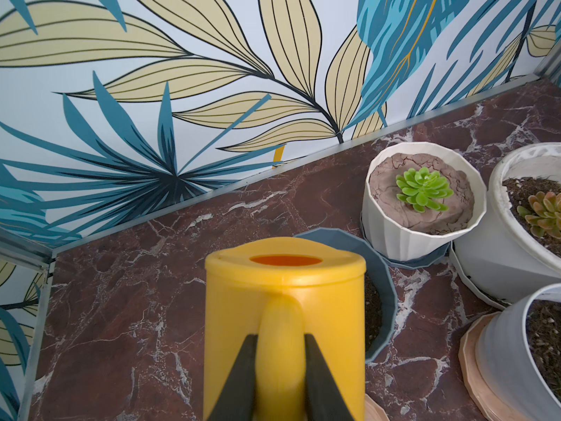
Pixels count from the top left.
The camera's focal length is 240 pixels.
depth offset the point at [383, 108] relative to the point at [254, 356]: 0.413m
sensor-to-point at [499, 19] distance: 0.424m
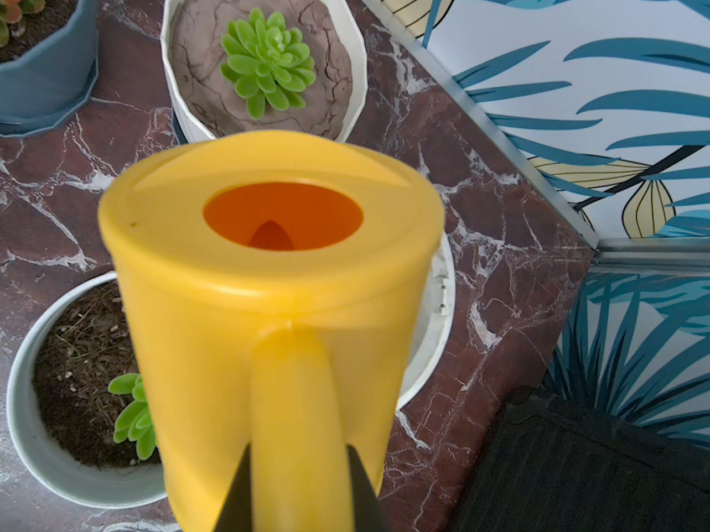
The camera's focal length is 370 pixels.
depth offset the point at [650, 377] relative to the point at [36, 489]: 0.257m
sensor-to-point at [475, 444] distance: 0.502m
